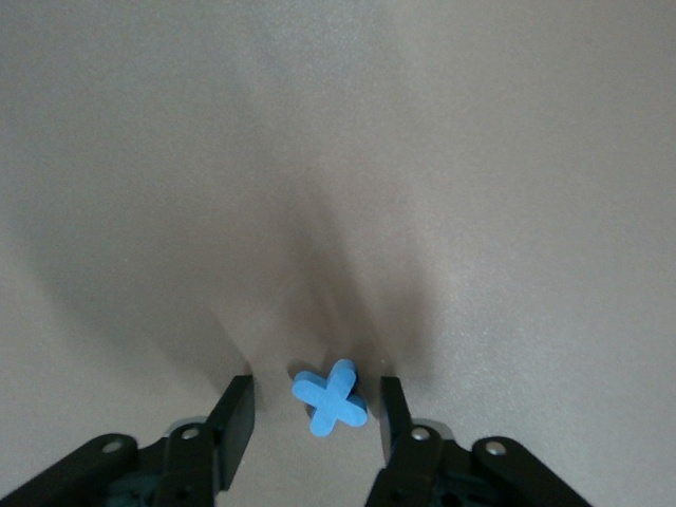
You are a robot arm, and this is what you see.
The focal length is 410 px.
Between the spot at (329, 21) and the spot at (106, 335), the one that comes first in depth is the spot at (329, 21).
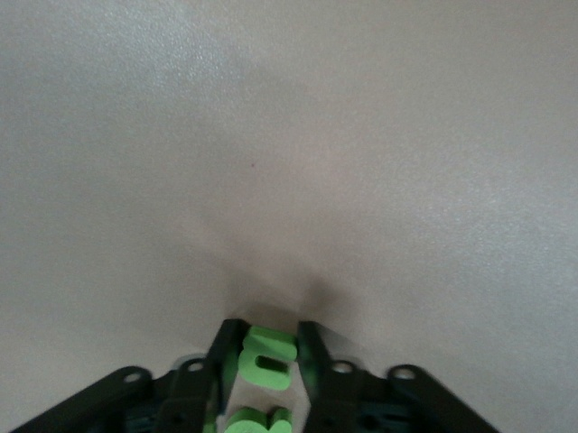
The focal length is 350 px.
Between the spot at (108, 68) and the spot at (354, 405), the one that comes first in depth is the spot at (354, 405).
